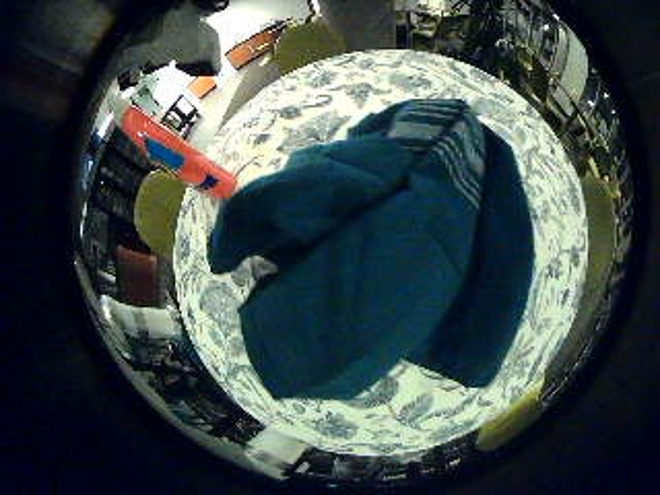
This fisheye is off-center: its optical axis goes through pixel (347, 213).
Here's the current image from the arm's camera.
I'm trying to figure out how much farther back the spot at pixel [411, 75] is than the spot at pixel [357, 246]. Any idea?
A: 7.3 cm
B: 15.5 cm
C: 3.4 cm
B
Find the depth of the spot at pixel [397, 302].
A: 13.6 cm
B: 8.8 cm
B
Camera distance of the spot at pixel [248, 151]?
A: 23.7 cm
B: 42.5 cm
A
Pick the farther one: the spot at pixel [479, 190] or the spot at pixel [246, 81].
A: the spot at pixel [479, 190]
B: the spot at pixel [246, 81]
B
Please tell me the depth of the spot at pixel [335, 151] as seen from the camera.
A: 2.9 cm
B: 12.4 cm
C: 25.7 cm
D: 6.0 cm
B
